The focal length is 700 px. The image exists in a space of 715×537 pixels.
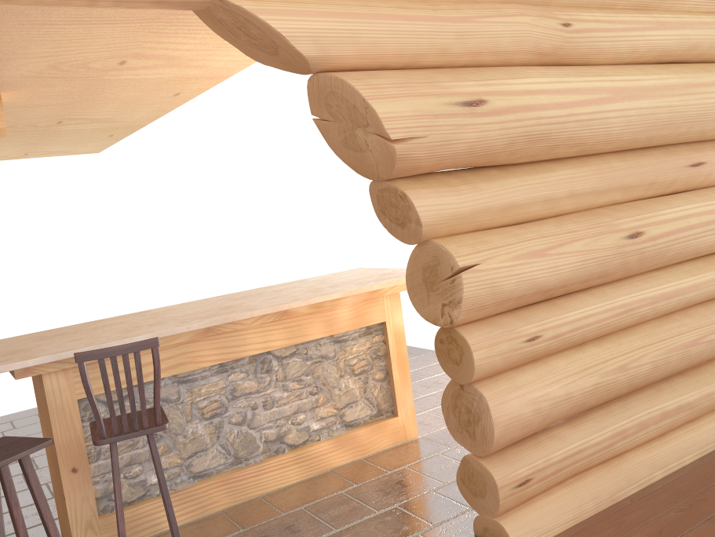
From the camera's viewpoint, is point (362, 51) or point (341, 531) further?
point (341, 531)

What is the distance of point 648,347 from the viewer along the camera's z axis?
415cm

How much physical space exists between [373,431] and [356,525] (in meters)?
1.15

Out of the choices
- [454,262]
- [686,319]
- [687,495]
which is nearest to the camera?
[454,262]

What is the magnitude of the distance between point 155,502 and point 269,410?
0.92 metres

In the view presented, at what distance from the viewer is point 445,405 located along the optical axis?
3.79m

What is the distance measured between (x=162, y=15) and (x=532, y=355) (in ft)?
9.07

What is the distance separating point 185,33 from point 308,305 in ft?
6.32

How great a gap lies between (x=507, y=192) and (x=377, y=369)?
2078 mm

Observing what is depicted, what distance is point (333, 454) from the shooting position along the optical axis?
497 cm

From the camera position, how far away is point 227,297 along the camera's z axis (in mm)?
5422

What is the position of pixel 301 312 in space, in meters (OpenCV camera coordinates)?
(-0.38, 0.30, 4.76)

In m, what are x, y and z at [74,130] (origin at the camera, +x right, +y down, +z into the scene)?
(-3.14, -1.52, 7.71)

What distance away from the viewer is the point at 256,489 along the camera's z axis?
465 centimetres

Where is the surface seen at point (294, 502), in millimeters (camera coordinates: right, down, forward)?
(-406, 1511, 4493)

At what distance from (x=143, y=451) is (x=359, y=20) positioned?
9.43 ft

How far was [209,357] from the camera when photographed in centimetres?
447

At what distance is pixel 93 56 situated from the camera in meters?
4.61

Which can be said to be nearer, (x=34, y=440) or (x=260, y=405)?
(x=34, y=440)

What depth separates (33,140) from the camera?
806 cm

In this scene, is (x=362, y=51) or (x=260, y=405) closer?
(x=362, y=51)

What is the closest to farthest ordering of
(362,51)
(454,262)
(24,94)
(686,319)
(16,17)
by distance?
1. (362,51)
2. (454,262)
3. (16,17)
4. (686,319)
5. (24,94)

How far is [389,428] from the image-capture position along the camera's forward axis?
5.23 meters
